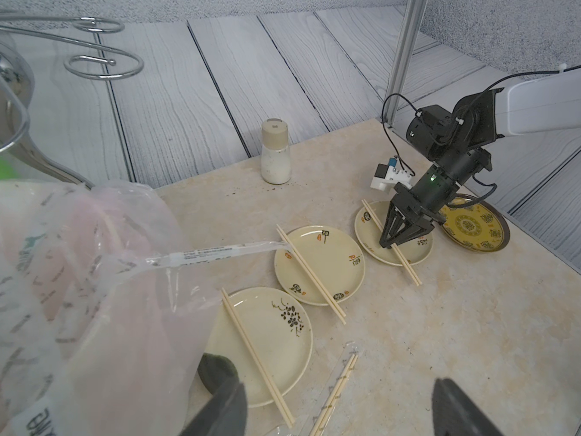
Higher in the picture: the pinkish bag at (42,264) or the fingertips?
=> The pinkish bag at (42,264)
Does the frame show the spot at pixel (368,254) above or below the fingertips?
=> Above
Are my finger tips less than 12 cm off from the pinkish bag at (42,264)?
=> Nope
